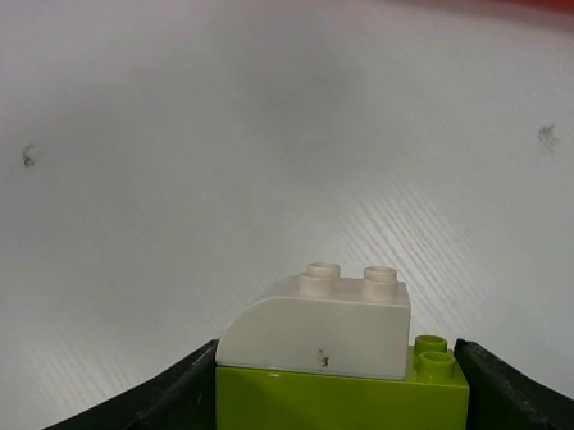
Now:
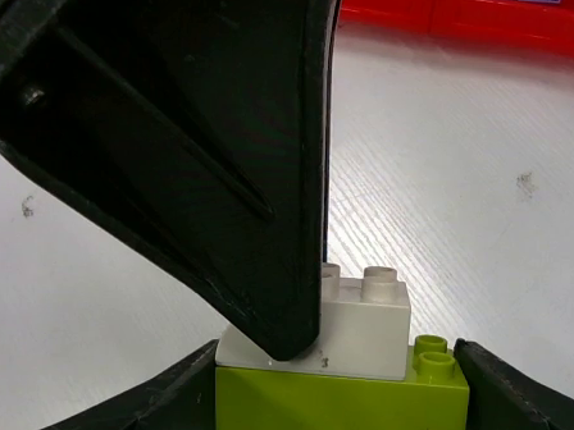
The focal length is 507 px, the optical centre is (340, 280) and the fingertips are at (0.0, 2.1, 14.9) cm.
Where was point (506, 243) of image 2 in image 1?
[526, 199]
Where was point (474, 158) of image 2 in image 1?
[495, 109]
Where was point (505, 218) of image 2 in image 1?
[525, 172]
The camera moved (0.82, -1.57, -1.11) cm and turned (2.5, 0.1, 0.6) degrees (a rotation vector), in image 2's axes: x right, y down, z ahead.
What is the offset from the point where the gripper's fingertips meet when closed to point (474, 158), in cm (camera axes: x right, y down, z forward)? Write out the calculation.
In image 1: (495, 109)
Lens distortion: small
Corrected for the turn = (495, 109) rotated by (-2.5, -0.1, -0.6) degrees = (490, 132)
Disparity in y = 132 - 158 = -26 px
Pixels from centre = 132 - 280 = -148 px
Depth = (focal length * move down - pixels from centre * move ahead) / disparity = (507 * (-1.57) - (-148) * (-1.11)) / (-26) = (-795.99 - 164.28) / (-26) = -960.27 / (-26) = 36.9 cm
Right of the camera ~ 9.9 cm
Down from the camera ~ -9.0 cm
Offset = (right, down, depth) - fingertips = (9.9, -9.0, 36.9) - (0.0, 2.1, 14.9) = (9.9, -11.1, 22.0) cm
Would the fingertips close on that exact spot? no
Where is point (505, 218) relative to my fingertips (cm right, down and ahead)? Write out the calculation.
In image 1: (525, 172)
Lens distortion: small
Corrected for the turn = (525, 172) rotated by (-2.5, -0.1, -0.6) degrees = (521, 193)
Disparity in y = 193 - 218 = -25 px
Pixels from centre = 193 - 280 = -87 px
Depth = (focal length * move down - pixels from centre * move ahead) / disparity = (507 * (-1.57) - (-87) * (-1.11)) / (-25) = (-795.99 - 96.57) / (-25) = -892.56 / (-25) = 35.7 cm
Right of the camera = (x - centre x) * depth / focal length = (505 - 340) * 35.7 / 507 = 11.6 cm
Down from the camera = (y - centre y) * depth / focal length = (218 - 280) * 35.7 / 507 = -4.4 cm
Offset = (right, down, depth) - fingertips = (11.6, -4.4, 35.7) - (0.0, 2.1, 14.9) = (11.6, -6.5, 20.8) cm
Would the fingertips close on that exact spot? no
